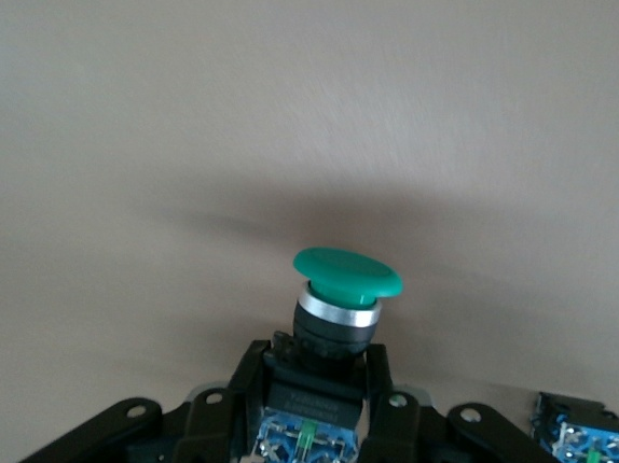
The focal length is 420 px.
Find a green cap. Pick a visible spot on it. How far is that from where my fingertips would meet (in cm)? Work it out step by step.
Where the fingertips would meet: pixel (320, 368), depth ≈ 16.4 cm
Green cap: pixel (346, 279), depth ≈ 14.0 cm
Forward = object depth - fingertip depth = 14.0 - 16.4 = -2.4 cm
Right of the fingertips ≈ 1.0 cm
Down from the fingertips ≈ -3.9 cm
Distance = √(forward² + right² + down²) = √((-2.4)² + 1.0² + (-3.9)²) = 4.7 cm
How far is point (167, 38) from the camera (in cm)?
19.8
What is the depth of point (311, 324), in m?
0.140
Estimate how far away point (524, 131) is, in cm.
19.4
